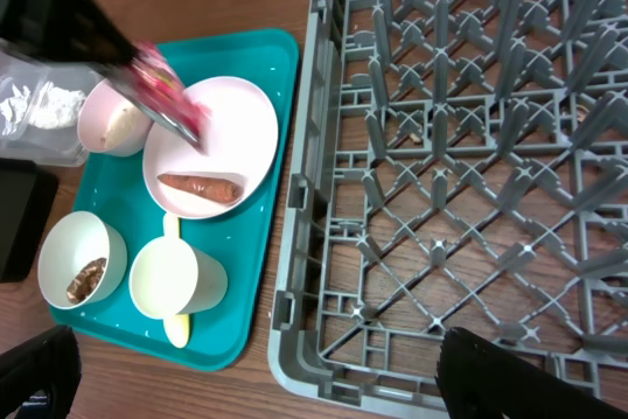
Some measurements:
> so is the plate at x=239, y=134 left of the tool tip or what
Yes
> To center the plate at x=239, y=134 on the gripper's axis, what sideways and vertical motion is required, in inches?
Left by 1.0 in, then down by 1.6 in
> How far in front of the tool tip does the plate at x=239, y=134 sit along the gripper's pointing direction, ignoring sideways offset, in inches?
Around 15.3 in
